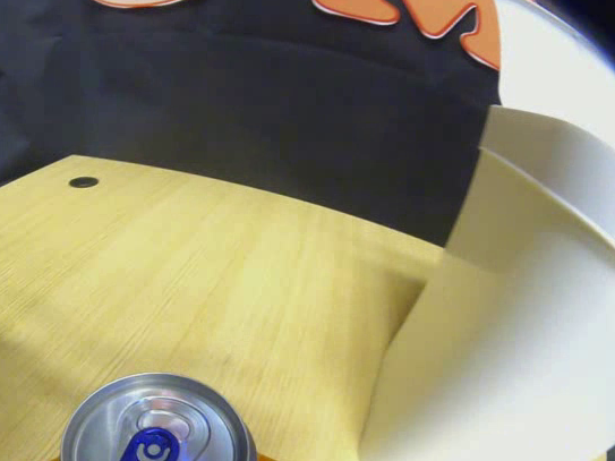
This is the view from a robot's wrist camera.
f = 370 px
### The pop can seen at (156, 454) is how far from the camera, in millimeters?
83 mm

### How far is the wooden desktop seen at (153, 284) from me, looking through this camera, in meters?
0.401 m

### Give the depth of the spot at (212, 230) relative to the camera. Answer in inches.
21.3 in

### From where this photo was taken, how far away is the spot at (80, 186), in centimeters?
56.8 cm

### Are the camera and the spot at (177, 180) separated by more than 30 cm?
yep

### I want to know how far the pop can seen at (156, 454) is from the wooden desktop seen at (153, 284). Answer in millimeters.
349 mm

